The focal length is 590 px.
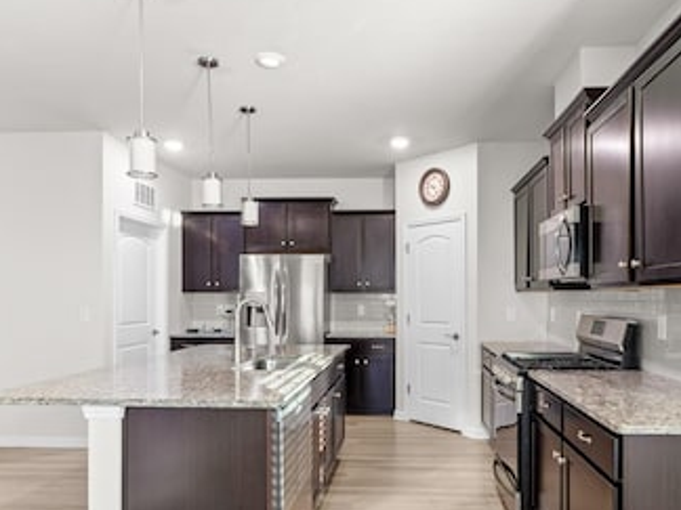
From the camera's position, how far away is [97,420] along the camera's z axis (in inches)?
91.6

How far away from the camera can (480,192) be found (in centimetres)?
532

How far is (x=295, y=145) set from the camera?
18.1 ft

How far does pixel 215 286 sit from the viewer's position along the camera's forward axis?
22.2 ft

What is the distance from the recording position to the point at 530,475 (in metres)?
2.96

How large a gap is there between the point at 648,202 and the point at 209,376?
2.05 meters

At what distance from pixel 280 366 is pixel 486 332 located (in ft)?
8.24

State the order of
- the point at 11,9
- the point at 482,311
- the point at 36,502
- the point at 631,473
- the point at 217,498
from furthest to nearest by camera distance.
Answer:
the point at 482,311 → the point at 36,502 → the point at 11,9 → the point at 217,498 → the point at 631,473

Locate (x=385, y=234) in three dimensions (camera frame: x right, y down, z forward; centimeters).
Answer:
(51, -21, 650)

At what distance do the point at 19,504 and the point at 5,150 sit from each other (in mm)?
3003

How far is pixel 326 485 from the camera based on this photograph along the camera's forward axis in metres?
3.69

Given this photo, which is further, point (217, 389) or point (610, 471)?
point (217, 389)

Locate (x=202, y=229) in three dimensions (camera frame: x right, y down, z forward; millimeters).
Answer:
(-1518, -257, 6815)

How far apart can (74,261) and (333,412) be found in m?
2.66

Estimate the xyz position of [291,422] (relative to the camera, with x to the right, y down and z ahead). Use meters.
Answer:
(-0.21, 0.73, 2.54)

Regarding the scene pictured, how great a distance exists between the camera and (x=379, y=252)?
256 inches

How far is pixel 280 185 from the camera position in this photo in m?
7.01

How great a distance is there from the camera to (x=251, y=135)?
5176 mm

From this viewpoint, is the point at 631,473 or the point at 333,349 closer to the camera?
the point at 631,473

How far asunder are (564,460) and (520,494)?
2.37 ft

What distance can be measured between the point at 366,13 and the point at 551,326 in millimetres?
2872

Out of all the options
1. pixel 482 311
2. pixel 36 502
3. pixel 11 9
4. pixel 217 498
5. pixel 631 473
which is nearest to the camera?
pixel 631 473

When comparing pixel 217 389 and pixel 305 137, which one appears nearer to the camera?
pixel 217 389
